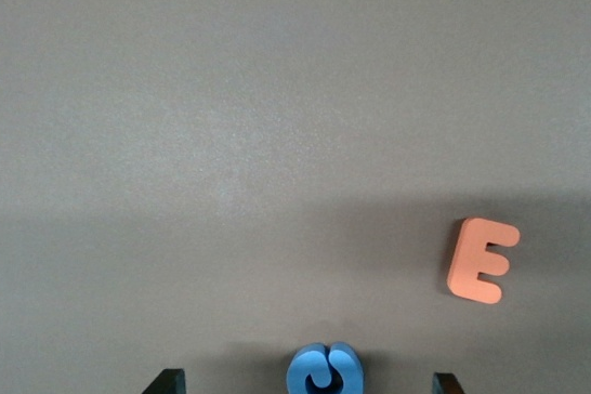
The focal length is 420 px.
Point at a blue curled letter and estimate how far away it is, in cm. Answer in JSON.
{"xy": [324, 378], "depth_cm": 17.2}
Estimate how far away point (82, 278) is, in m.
0.18
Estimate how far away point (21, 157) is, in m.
0.18
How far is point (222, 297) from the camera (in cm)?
18.0
